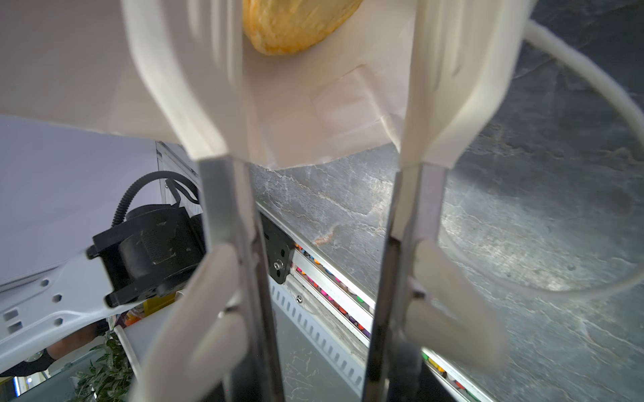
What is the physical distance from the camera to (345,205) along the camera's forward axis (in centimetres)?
22.0

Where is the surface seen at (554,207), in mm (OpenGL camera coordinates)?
(131, -8, -129)

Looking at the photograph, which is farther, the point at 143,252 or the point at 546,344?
the point at 143,252

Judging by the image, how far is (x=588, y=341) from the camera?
0.437 feet

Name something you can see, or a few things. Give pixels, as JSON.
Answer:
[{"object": "bread", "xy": [296, 24]}]

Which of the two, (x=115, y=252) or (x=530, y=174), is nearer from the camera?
(x=530, y=174)

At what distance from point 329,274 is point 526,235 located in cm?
18.2

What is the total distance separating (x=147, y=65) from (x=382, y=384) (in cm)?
9.1

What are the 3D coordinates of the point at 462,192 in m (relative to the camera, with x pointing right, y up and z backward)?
(0.094, 0.001, -0.155)

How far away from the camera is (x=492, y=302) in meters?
0.16

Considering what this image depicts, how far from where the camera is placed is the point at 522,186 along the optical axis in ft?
0.44

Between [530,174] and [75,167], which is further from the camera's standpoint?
[75,167]

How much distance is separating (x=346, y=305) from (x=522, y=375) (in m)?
0.15

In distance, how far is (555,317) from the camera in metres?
0.14

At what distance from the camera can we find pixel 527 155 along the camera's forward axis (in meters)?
0.13

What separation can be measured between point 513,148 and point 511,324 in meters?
0.11

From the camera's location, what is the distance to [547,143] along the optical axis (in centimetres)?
12.5

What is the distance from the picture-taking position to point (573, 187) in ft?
0.40
